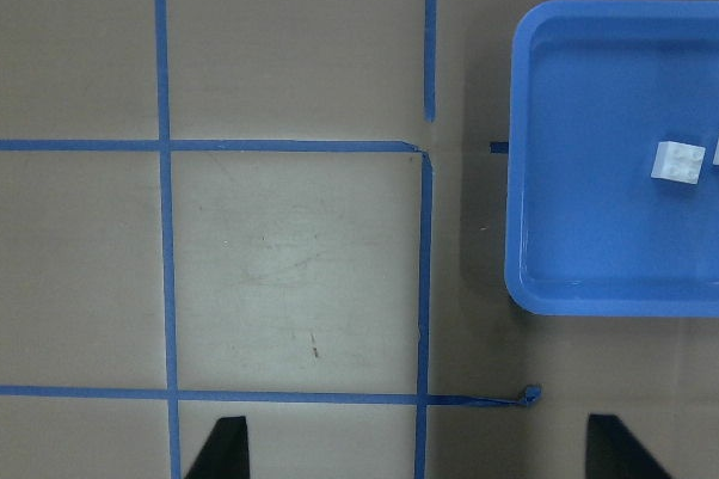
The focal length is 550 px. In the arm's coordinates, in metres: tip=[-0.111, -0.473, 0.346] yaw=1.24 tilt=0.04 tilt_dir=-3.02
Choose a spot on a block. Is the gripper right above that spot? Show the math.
Block: pixel (677, 160)
Going straight down, the gripper lands at: (400, 255)
Error right in the image ≈ 0.240 m
Error up in the image ≈ 0.081 m
Image right, in the arm's axes = (cos(yaw), sin(yaw)) = (cos(1.24), sin(1.24)) = (0.325, 0.946)
Image up, in the arm's axes = (-sin(yaw), cos(yaw)) = (-0.946, 0.325)
Move = error right × image right + error up × image up = 0.240 × (0.325, 0.946) + 0.081 × (-0.946, 0.325) = (0.001, 0.253) m
Goal = tip + move = (-0.111, -0.473) + (0.001, 0.253) = (-0.110, -0.220) m
Length of the move = √(0.001² + 0.253²) = 0.253 m
Lined up (within 0.02 m)? 0.253 ≥ 0.02, so no
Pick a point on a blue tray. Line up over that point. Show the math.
Blue tray: pixel (616, 77)
Going straight down, the gripper lands at: (400, 255)
Error right in the image ≈ 0.194 m
Error up in the image ≈ 0.156 m
Image right, in the arm's axes = (cos(yaw), sin(yaw)) = (cos(1.24), sin(1.24)) = (0.325, 0.946)
Image up, in the arm's axes = (-sin(yaw), cos(yaw)) = (-0.946, 0.325)
Move = error right × image right + error up × image up = 0.194 × (0.325, 0.946) + 0.156 × (-0.946, 0.325) = (-0.085, 0.234) m
Goal = tip + move = (-0.111, -0.473) + (-0.085, 0.234) = (-0.196, -0.239) m
Length of the move = √((-0.085)² + 0.234²) = 0.249 m
Lined up before moving (within 0.02 m)? 0.249 ≥ 0.02, so no
